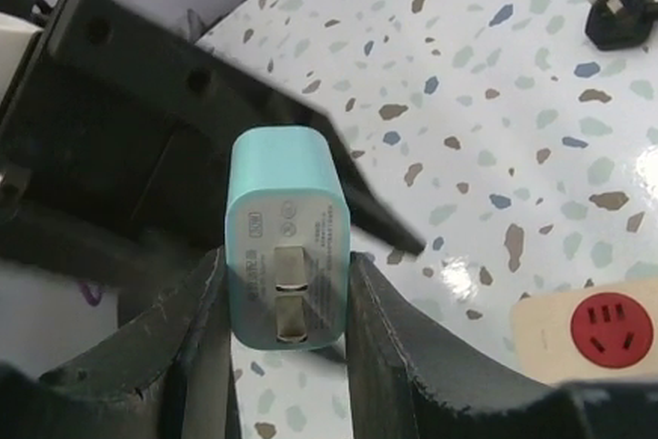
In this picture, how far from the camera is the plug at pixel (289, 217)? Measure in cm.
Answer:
12.5 cm
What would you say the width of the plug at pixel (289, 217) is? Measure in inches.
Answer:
1.0 in
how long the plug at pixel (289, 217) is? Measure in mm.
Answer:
56 mm
